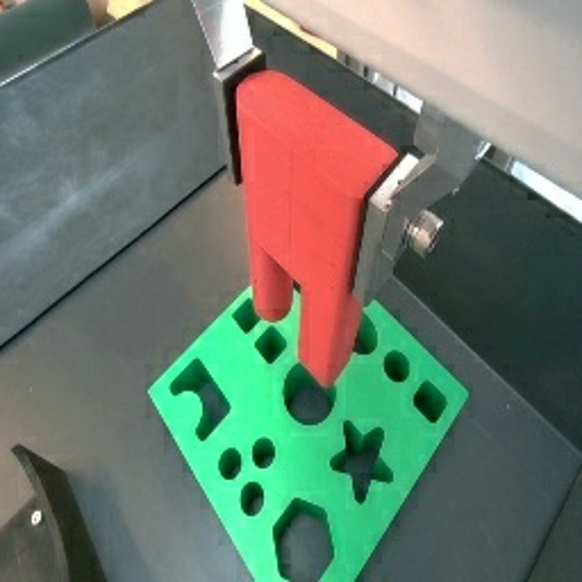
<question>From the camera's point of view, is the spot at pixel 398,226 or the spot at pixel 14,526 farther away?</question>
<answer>the spot at pixel 14,526</answer>
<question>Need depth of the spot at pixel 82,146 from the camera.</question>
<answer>455 millimetres</answer>
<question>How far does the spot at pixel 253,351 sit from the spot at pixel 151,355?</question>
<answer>150 millimetres</answer>
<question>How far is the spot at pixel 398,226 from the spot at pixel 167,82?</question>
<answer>502 millimetres</answer>
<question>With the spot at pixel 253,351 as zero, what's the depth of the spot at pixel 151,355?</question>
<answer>63 millimetres</answer>
